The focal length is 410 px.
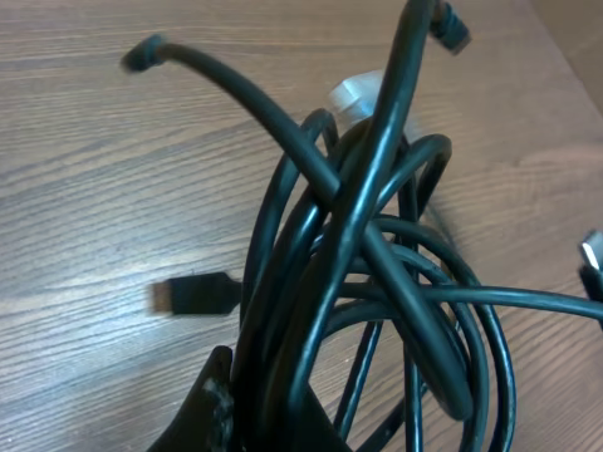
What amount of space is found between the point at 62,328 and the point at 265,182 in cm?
22.2

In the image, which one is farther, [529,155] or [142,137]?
[529,155]

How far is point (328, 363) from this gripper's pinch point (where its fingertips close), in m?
0.29

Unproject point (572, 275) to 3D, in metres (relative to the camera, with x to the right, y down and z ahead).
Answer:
(0.340, 0.063, 0.547)

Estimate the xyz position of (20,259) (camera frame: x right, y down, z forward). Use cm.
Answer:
(-21.8, 2.6, 29.5)

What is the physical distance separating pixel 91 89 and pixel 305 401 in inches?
15.40

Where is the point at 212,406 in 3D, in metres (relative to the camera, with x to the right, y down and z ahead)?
(-0.015, 0.030, 0.066)

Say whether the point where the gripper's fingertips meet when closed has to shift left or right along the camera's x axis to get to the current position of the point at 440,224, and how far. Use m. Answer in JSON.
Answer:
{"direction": "right", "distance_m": 0.168}

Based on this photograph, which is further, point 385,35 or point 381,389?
point 385,35

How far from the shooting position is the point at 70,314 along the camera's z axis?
29.7cm

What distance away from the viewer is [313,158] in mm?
77

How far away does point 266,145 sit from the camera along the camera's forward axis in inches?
16.75

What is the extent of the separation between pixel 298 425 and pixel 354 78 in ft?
1.63

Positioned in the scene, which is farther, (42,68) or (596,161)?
(596,161)

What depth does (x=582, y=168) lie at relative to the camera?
0.64 metres

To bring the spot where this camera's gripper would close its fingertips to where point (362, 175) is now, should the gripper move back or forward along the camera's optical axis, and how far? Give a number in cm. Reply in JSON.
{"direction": "back", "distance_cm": 1.7}

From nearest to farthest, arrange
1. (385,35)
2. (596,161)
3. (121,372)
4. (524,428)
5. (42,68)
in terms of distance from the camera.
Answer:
(121,372)
(42,68)
(524,428)
(385,35)
(596,161)

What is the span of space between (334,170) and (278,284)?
0.083 feet

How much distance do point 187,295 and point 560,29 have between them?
77.8 cm

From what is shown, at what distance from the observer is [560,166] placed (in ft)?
2.04

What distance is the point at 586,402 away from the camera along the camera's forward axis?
482mm

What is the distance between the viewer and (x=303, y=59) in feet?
1.61

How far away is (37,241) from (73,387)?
11.6cm

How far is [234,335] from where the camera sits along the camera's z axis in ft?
1.13

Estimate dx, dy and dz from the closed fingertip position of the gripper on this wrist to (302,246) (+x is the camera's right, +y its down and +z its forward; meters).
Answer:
(0.010, -0.030, -0.014)

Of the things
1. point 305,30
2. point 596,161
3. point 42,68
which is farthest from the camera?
point 596,161

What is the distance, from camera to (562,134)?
0.65m
